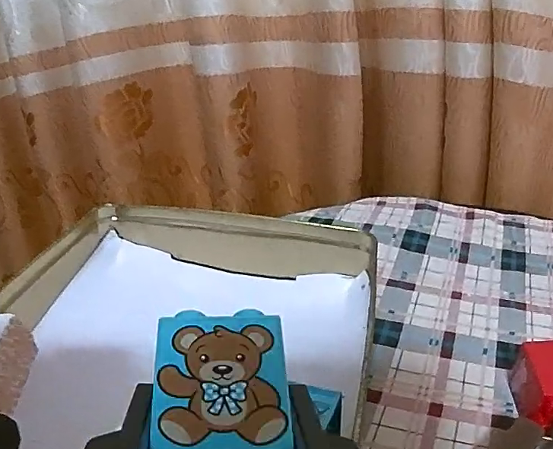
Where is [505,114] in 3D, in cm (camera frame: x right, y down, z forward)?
(21.6, -10.7, 39.5)

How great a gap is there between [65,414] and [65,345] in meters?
0.052

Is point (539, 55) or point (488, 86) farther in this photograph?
point (488, 86)

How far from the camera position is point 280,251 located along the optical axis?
0.311 m

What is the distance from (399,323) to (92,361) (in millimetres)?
188

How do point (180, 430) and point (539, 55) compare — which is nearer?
point (180, 430)

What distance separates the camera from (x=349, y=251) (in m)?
0.296

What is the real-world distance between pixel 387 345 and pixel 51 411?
0.633ft

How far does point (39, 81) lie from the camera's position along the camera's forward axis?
0.612 meters

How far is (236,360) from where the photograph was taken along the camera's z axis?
0.104 m

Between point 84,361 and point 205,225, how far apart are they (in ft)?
0.411

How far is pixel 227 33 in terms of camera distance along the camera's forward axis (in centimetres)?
46.4

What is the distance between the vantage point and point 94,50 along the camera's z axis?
0.543 meters

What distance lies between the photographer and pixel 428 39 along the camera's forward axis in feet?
1.342

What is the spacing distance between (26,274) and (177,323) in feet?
0.597

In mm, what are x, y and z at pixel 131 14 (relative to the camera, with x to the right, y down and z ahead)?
(-180, -280, 547)

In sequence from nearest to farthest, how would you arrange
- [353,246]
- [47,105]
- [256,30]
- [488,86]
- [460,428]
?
[460,428] < [353,246] < [488,86] < [256,30] < [47,105]

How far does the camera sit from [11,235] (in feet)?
2.671

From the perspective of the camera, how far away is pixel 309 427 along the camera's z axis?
9.4 cm

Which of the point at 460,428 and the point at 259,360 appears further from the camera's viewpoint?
the point at 460,428

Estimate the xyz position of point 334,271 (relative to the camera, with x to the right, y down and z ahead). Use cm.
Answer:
(3.8, 3.0, 30.4)

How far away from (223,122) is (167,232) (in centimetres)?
21.2

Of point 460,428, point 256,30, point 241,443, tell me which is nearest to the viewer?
point 241,443
